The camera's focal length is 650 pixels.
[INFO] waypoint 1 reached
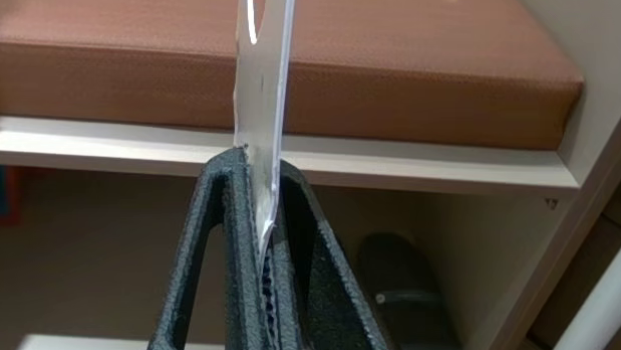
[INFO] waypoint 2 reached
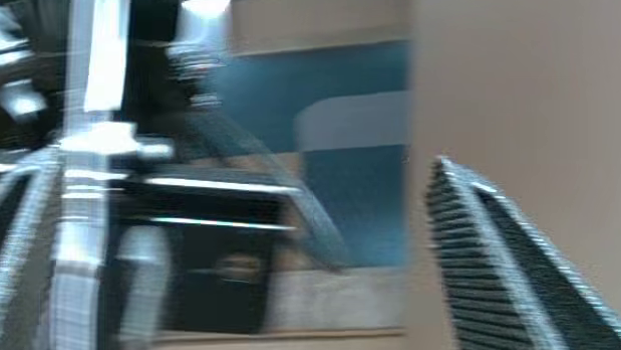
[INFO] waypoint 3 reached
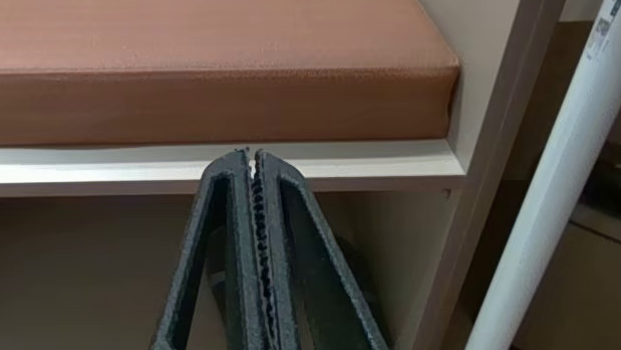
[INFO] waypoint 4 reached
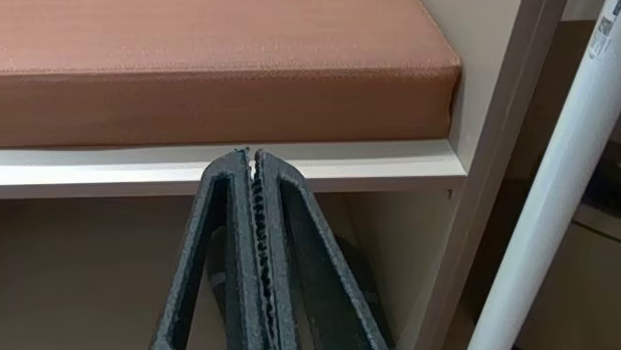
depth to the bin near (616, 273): 87.7 centimetres
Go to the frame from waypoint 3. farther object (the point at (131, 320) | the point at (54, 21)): The point at (131, 320)
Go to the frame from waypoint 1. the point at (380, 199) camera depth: 119.0 centimetres
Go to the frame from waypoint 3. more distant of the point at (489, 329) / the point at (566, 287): The point at (566, 287)
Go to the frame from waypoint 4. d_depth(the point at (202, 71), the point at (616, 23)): 11.2 centimetres
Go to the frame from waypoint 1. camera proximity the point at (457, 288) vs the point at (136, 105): The point at (136, 105)
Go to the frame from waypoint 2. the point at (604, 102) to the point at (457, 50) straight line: 35.7 centimetres
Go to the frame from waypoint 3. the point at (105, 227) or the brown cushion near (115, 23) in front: The brown cushion near (115, 23)
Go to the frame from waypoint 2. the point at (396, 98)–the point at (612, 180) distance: 99.5 centimetres
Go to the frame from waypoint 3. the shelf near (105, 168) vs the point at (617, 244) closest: The shelf near (105, 168)
